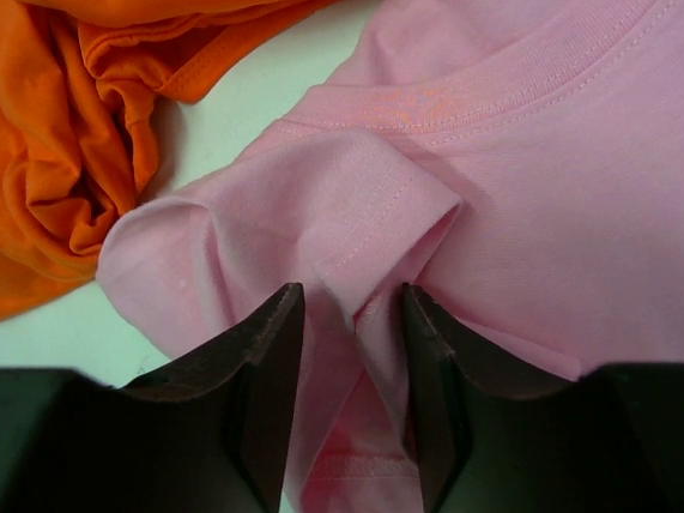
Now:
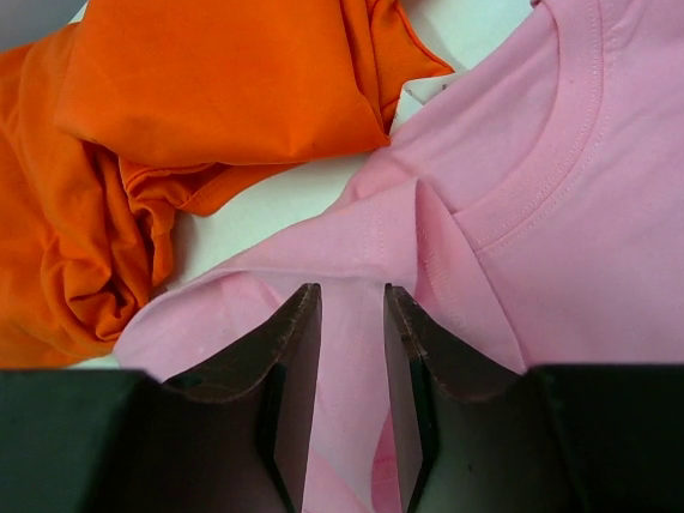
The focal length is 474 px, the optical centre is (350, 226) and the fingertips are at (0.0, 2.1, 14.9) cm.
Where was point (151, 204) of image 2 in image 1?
[121, 84]
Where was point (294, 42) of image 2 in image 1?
out of view
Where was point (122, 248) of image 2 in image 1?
[93, 144]
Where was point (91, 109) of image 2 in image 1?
out of view
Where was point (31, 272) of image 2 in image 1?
out of view
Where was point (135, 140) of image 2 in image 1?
out of view
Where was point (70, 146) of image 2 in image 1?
[13, 14]
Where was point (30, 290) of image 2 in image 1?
out of view
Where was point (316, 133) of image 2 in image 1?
out of view
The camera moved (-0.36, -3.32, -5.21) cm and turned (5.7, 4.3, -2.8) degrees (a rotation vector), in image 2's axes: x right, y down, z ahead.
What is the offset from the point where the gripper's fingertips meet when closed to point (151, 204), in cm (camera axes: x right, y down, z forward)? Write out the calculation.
In image 1: (121, 84)
Lens distortion: small
Corrected for the turn = (121, 84) rotated by (-5.7, -4.3, 2.8) degrees = (88, 118)
Parallax in y = 118 - 204 = -86 px
Pixels from centre = 118 - 226 = -108 px
Depth = (focal length * move down - pixels from centre * move ahead) / parallax = (474 * (-3.32) - (-108) * (-5.21)) / (-86) = (-1573.68 - 562.68) / (-86) = -2136.36 / (-86) = 24.8 cm
Right of the camera = (x - centre x) * depth / focal length = (151 - 350) * 24.8 / 474 = -10.4 cm
Down from the camera = (y - centre y) * depth / focal length = (204 - 226) * 24.8 / 474 = -1.2 cm
From the fingertips = (right, down, depth) - fingertips = (-10.4, -1.2, 24.8) - (0.0, 2.1, 14.9) = (-10.4, -3.3, 9.9) cm
Would the fingertips close on that exact spot? no
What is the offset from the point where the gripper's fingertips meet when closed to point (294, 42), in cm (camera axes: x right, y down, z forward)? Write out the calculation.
In image 1: out of view, so can't triangulate
Depth by eye ≈ 20.7 cm
Right of the camera = (x - centre x) * depth / focal length = (294 - 350) * 20.7 / 474 = -2.4 cm
Down from the camera = (y - centre y) * depth / focal length = (42 - 226) * 20.7 / 474 = -8.0 cm
From the fingertips = (right, down, depth) - fingertips = (-2.4, -8.0, 20.7) - (0.0, 2.1, 14.9) = (-2.4, -10.1, 5.8) cm
Would the fingertips close on that exact spot? no
